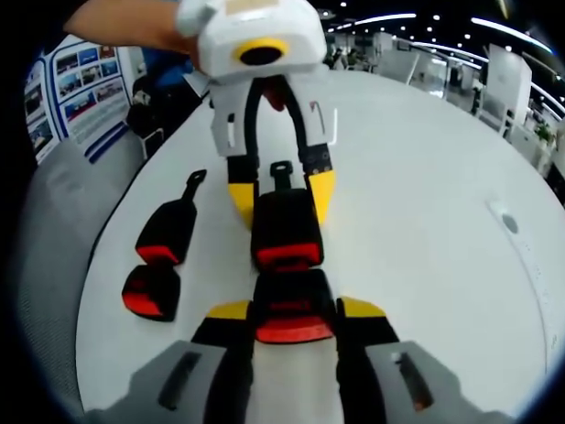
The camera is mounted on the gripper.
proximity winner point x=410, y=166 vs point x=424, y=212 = point x=424, y=212
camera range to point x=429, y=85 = 315.7 cm
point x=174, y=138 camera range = 43.4 cm
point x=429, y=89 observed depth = 319.6 cm
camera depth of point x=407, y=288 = 11.7 cm
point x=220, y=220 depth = 19.4 cm
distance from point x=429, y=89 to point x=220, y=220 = 592.7 cm
